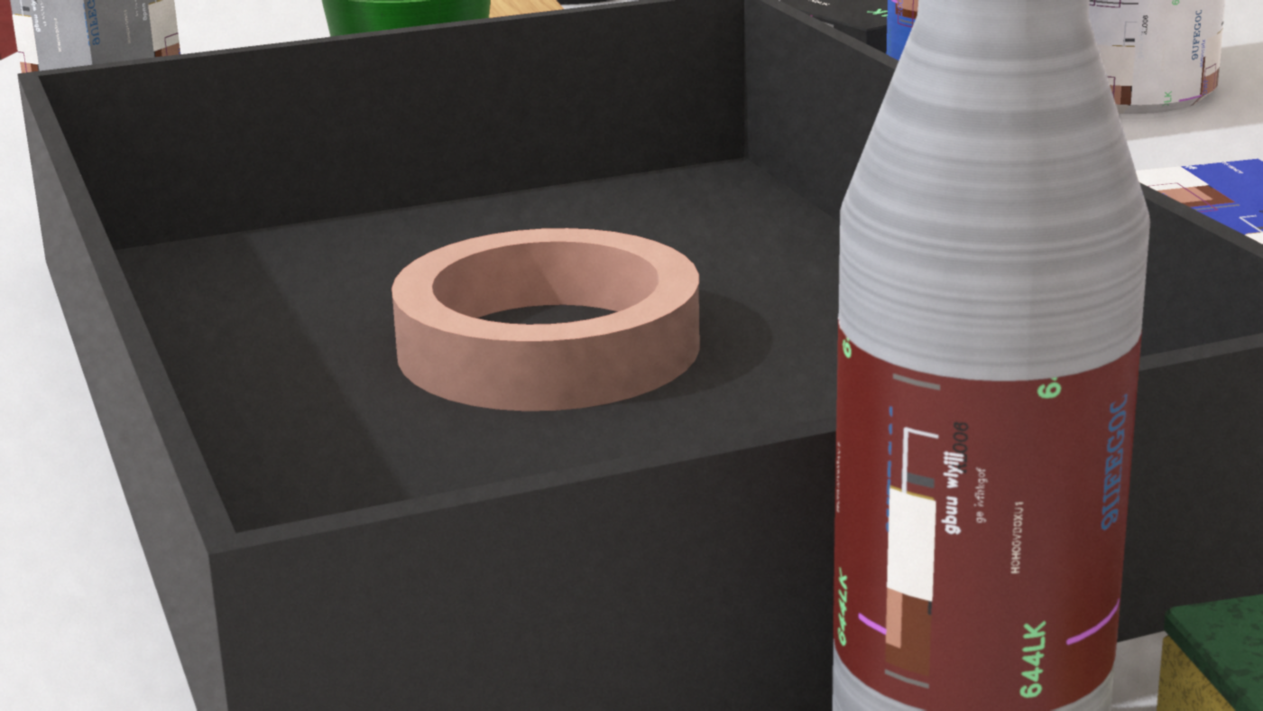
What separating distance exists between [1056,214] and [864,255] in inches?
1.49

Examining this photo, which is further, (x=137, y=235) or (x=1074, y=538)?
(x=137, y=235)

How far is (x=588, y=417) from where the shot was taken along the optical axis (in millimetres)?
632

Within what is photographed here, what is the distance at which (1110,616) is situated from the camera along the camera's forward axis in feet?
1.362

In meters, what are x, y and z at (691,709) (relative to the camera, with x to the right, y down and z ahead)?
(0.014, 0.082, 0.468)

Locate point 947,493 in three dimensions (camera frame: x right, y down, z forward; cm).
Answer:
(6.1, 2.7, 39.1)

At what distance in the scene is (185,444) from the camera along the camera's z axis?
456mm

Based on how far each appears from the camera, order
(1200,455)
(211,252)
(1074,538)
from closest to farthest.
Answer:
(1074,538) < (1200,455) < (211,252)

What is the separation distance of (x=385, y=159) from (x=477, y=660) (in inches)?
15.81

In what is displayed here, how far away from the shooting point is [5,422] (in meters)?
0.647

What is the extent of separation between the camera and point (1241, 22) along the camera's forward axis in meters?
1.067

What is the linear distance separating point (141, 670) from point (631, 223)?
13.34 inches

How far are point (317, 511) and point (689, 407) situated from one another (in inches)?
4.97

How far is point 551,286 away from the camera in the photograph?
0.717 meters

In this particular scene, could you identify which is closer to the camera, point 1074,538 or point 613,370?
point 1074,538

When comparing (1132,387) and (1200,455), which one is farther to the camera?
(1200,455)

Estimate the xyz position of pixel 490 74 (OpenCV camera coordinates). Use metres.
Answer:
(-0.057, -0.113, 0.813)

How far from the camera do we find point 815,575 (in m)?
0.466

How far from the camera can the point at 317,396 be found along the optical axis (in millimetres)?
652

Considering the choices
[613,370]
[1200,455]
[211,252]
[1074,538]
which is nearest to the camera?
[1074,538]

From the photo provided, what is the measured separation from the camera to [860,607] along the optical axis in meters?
0.417

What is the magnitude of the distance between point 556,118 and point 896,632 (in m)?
0.456

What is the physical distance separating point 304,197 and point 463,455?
229 millimetres
